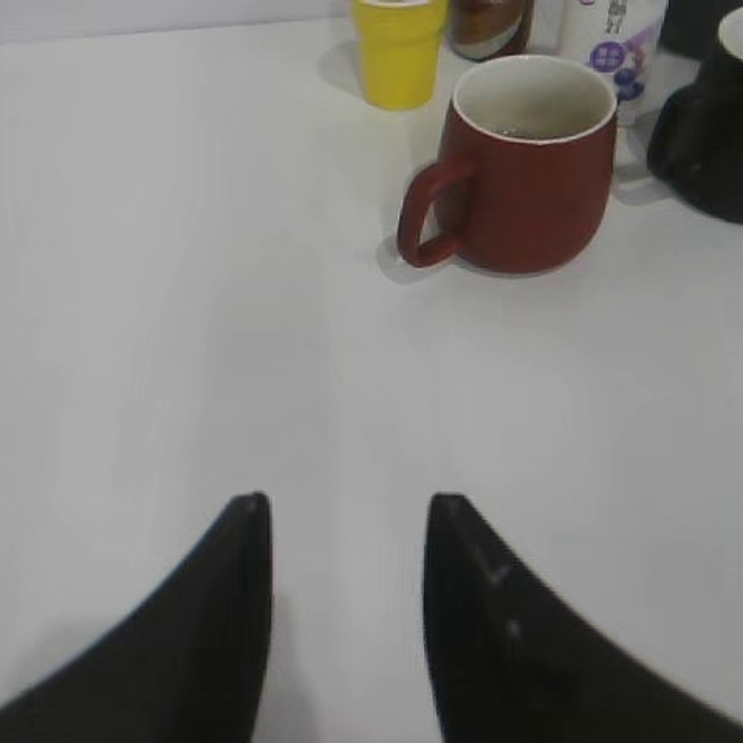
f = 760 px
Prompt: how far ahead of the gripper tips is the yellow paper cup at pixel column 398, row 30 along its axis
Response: approx. 405 mm

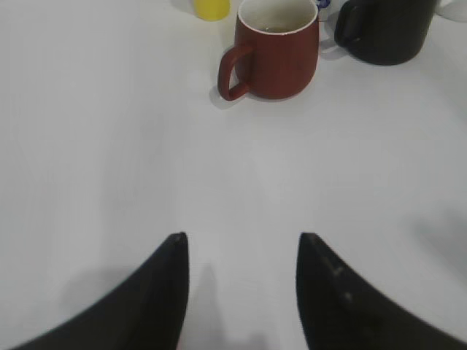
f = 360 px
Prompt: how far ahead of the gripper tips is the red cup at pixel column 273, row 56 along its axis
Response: approx. 260 mm

